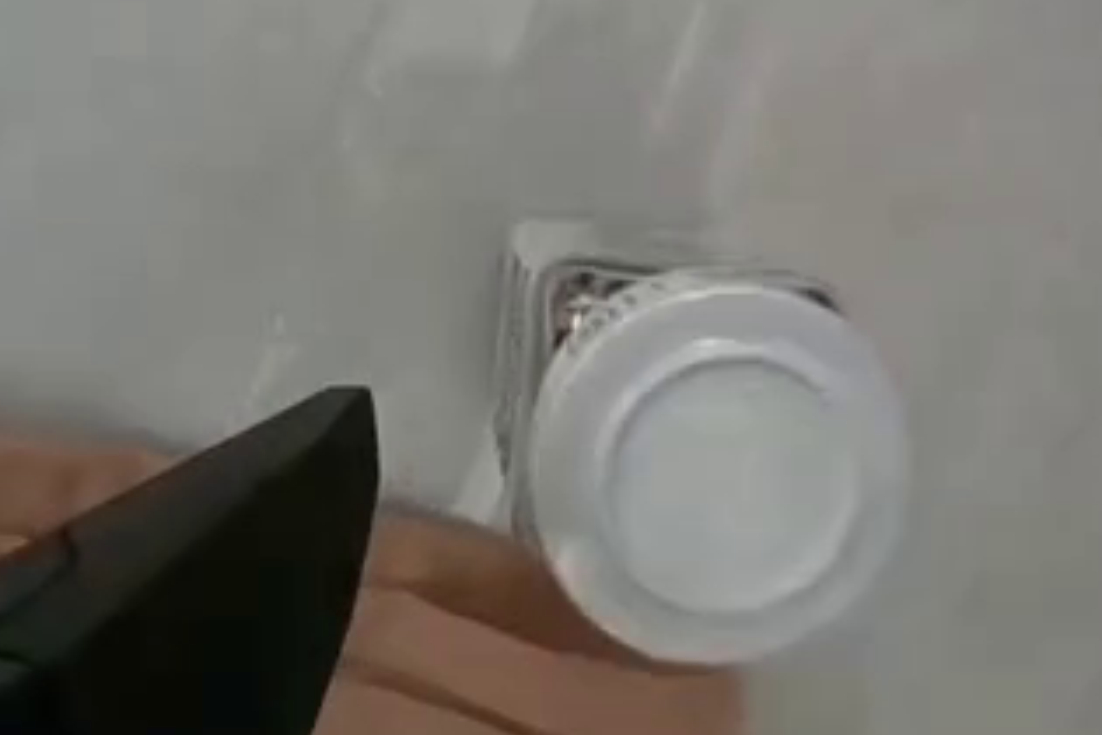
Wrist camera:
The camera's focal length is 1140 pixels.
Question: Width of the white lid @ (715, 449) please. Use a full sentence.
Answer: Measured across, the white lid @ (715, 449) comes to 1.7in.

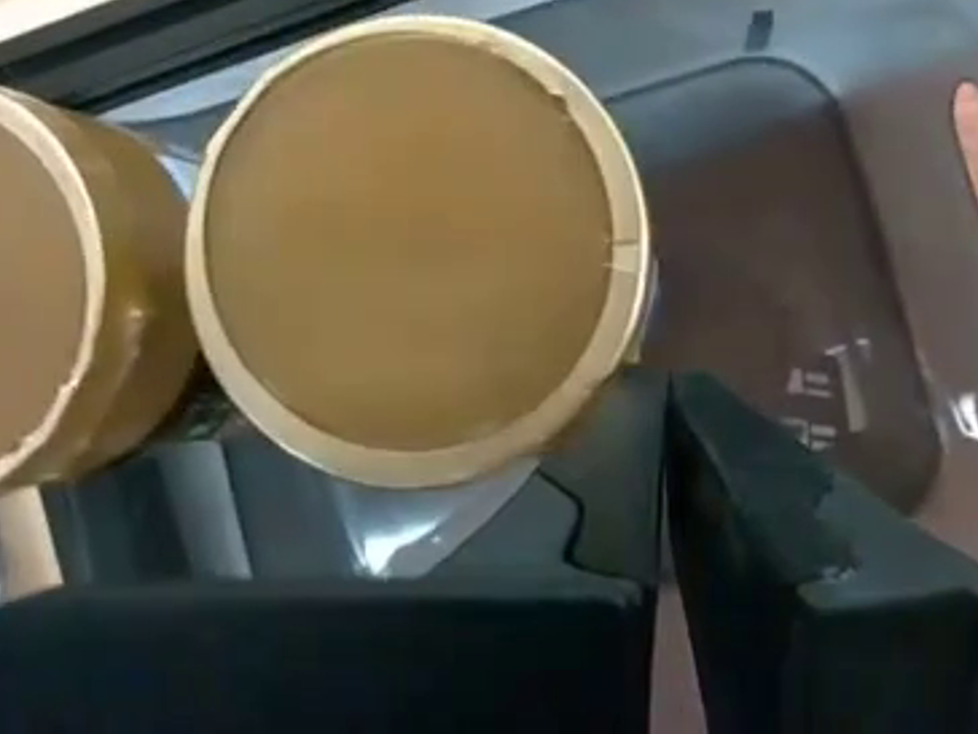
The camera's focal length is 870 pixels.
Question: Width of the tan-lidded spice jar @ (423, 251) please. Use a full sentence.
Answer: Measured across, the tan-lidded spice jar @ (423, 251) comes to 2.2in.

